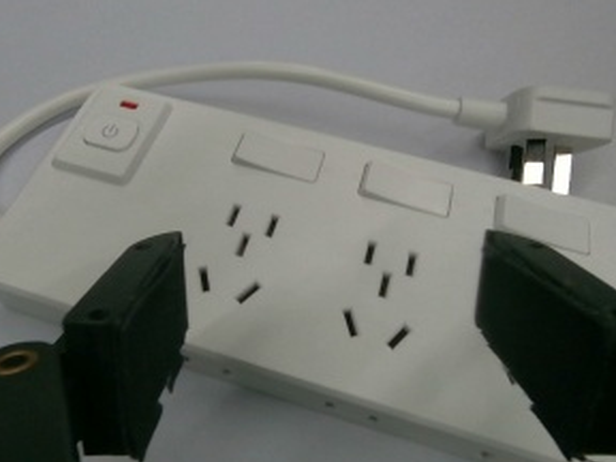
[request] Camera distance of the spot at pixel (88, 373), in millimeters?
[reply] 66 mm
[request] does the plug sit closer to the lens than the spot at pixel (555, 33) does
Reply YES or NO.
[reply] YES
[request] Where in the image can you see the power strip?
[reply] (311, 225)
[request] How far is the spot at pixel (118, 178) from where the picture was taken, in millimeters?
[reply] 150 mm
